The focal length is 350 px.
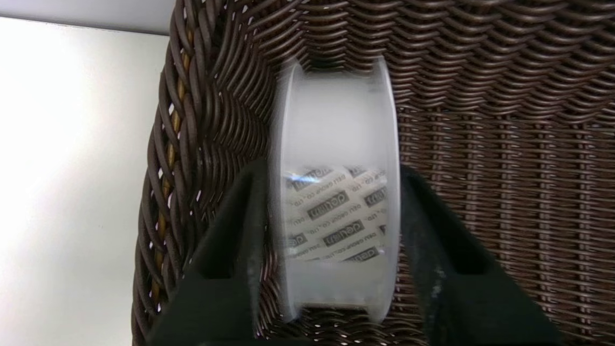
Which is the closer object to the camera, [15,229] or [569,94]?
[569,94]

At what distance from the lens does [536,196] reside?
208mm

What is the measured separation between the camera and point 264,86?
173mm

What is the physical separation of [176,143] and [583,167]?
0.747 ft

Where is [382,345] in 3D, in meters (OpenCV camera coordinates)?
(0.041, 0.095, 0.188)

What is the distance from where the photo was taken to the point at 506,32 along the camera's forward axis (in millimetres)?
152

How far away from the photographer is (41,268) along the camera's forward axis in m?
0.226

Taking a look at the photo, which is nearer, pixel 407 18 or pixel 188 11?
pixel 188 11

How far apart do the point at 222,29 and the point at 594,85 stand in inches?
7.20

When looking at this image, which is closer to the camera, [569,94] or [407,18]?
[407,18]

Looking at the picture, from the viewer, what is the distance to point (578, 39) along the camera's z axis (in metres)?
0.150

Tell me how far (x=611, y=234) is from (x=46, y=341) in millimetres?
357

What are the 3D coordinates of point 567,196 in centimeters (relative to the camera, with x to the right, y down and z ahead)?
(15.4, 1.4, 20.7)

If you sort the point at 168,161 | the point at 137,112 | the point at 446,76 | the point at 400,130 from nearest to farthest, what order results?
1. the point at 168,161
2. the point at 446,76
3. the point at 400,130
4. the point at 137,112

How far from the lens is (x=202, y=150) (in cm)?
13.1

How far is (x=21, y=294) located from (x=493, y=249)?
30.4 cm

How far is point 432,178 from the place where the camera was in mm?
213

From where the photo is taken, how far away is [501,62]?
0.556ft

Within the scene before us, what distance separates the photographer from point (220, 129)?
142 millimetres

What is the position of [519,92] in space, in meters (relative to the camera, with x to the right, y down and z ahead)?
(0.114, -0.043, 0.189)

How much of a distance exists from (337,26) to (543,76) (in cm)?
10.7

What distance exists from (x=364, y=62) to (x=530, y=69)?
80mm

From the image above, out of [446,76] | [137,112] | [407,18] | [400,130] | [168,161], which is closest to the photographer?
[168,161]
